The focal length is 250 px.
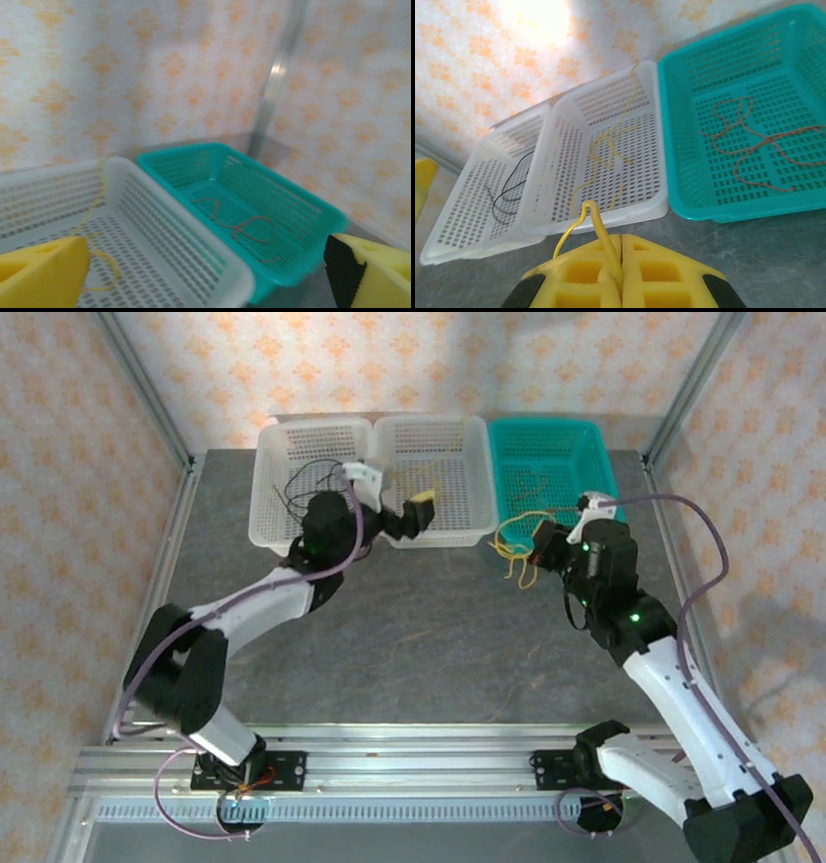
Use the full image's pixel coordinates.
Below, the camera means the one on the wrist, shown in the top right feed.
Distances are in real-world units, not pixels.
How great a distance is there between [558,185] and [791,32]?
50.4 cm

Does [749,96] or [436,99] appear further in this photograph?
[436,99]

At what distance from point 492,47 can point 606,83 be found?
9.95 inches

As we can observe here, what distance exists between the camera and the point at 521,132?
0.671 meters

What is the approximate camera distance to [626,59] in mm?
537

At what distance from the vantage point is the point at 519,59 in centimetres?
55.0

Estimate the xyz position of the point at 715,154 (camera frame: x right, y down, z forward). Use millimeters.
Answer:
(158, 4, 430)

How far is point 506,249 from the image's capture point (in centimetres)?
49.7

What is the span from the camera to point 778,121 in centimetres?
41.1

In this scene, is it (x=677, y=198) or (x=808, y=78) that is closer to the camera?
(x=677, y=198)

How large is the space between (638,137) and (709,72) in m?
0.194

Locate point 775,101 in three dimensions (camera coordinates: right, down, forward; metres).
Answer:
(0.267, -0.088, 0.436)

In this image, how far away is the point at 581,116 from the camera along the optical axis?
62.1cm

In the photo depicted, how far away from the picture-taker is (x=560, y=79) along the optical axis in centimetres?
58.5

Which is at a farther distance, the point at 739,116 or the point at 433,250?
the point at 433,250

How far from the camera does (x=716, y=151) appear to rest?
429 millimetres

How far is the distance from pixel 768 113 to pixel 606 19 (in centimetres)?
34.2
